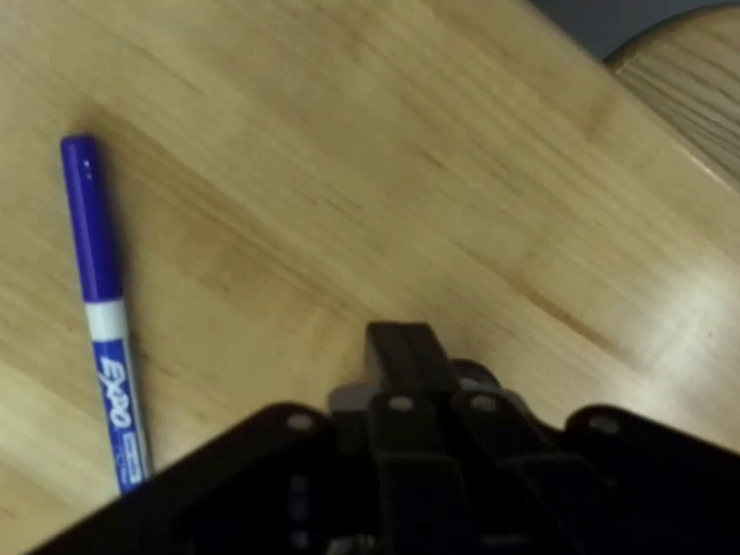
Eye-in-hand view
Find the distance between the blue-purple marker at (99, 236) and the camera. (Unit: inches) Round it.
8
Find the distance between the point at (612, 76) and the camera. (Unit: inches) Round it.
9
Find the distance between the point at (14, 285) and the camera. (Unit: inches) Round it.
8
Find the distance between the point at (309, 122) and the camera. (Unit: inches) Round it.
8
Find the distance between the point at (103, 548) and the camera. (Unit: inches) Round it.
3
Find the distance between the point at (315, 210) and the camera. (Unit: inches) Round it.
8
